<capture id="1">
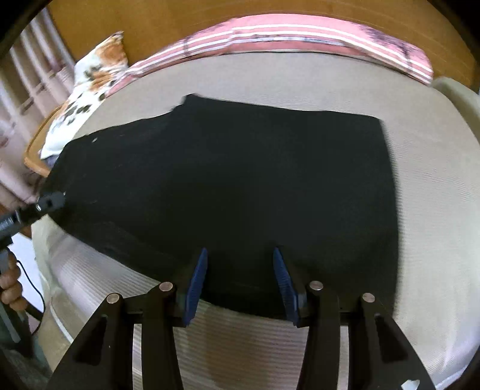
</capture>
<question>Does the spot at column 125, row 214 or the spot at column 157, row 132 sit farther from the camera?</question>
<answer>The spot at column 157, row 132.</answer>
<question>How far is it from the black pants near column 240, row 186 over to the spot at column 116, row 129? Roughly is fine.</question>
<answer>0.27 meters.</answer>
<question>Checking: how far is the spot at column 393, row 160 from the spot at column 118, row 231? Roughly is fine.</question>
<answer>0.30 meters.</answer>
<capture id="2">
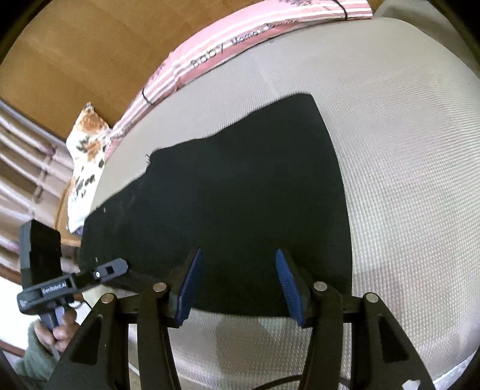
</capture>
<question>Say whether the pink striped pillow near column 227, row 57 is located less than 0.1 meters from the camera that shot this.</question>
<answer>No.</answer>
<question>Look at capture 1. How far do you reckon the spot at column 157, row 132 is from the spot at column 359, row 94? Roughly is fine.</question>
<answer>0.31 meters.</answer>
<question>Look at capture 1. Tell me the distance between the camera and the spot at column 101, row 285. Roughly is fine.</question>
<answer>0.13 meters.</answer>
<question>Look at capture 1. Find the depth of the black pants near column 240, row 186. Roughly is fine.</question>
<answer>0.16 meters.</answer>
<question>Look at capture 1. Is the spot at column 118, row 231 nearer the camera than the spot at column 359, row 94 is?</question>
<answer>Yes.</answer>
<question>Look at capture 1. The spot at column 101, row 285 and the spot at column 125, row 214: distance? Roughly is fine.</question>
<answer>0.08 meters.</answer>
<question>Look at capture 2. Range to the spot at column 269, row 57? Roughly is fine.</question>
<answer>0.27 meters.</answer>
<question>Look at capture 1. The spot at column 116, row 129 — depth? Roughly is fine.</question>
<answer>0.26 meters.</answer>
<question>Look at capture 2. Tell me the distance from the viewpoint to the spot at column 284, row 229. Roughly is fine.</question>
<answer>0.13 meters.</answer>
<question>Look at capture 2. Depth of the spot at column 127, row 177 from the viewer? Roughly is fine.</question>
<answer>0.39 meters.</answer>
